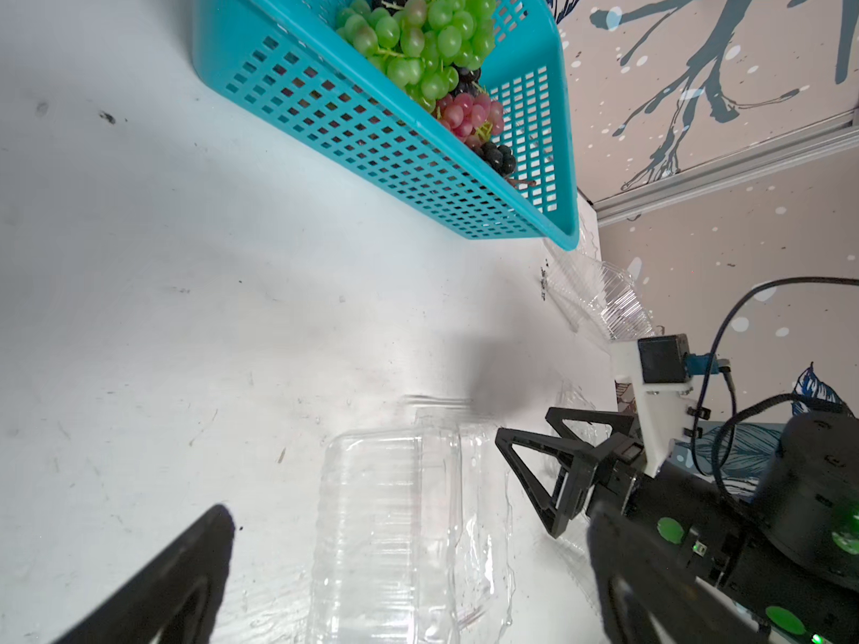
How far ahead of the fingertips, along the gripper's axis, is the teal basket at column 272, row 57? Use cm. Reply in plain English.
Roughly 15.0 cm.
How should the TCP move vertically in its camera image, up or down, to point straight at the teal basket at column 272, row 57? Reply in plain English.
Should be up.
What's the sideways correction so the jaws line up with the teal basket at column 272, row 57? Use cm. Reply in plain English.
6.7 cm left, more or less.
